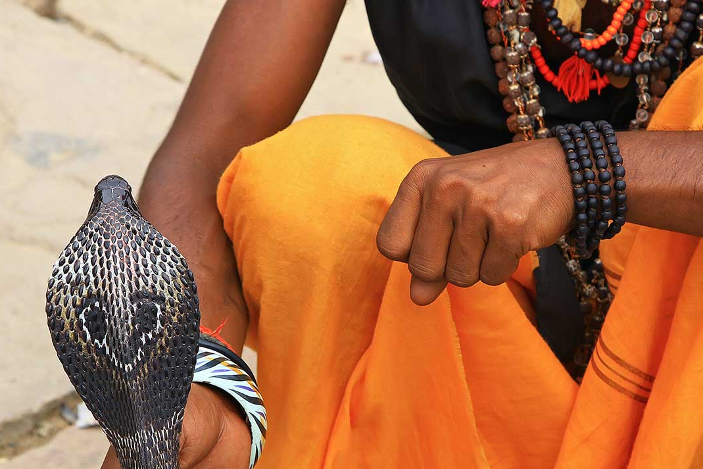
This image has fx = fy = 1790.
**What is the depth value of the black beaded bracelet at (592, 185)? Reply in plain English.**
That's 39.6 inches.

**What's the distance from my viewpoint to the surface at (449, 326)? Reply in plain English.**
About 42.7 inches.

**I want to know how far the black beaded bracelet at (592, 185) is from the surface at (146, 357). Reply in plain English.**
I'd say 10.7 inches.

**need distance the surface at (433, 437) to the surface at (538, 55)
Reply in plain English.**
~10.6 inches

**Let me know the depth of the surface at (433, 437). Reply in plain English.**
About 44.4 inches from the camera.

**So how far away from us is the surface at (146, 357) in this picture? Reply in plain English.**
36.4 inches or so.

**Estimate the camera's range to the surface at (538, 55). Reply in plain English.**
47.0 inches from the camera.

